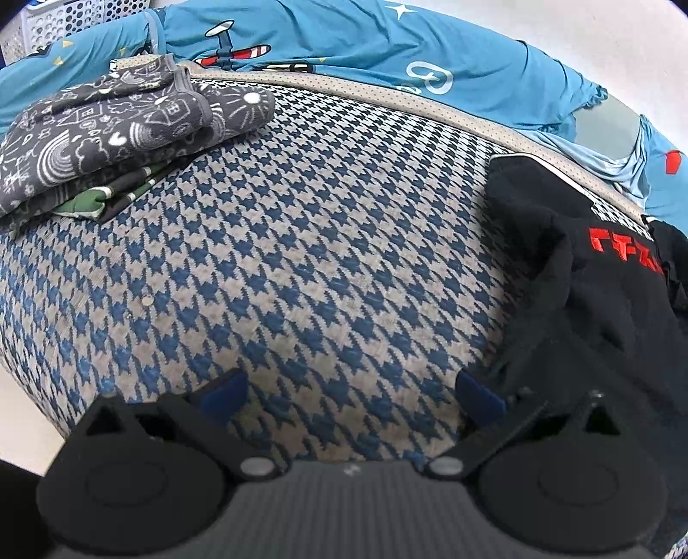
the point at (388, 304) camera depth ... 20.7 centimeters.
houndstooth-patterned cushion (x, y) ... (300, 240)
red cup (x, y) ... No red cup visible.
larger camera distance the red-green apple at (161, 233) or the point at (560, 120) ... Not in the image.
